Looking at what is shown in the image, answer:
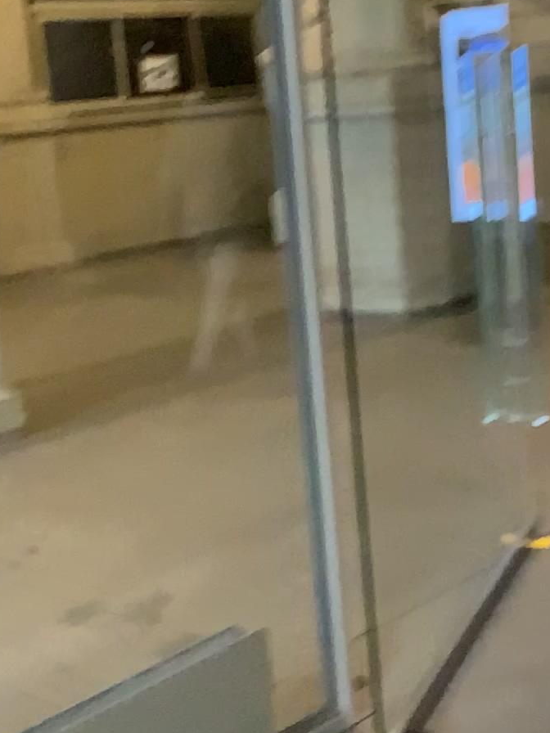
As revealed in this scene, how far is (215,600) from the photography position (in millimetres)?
3890

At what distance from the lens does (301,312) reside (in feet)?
9.44

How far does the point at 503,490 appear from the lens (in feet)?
15.1

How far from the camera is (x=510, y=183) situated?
3916 millimetres

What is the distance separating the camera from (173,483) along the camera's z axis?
16.1 ft

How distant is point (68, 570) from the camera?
13.8 feet

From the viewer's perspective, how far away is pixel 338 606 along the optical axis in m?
3.30

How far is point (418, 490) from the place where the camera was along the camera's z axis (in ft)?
15.3

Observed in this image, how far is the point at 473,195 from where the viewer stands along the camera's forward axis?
3.94 metres
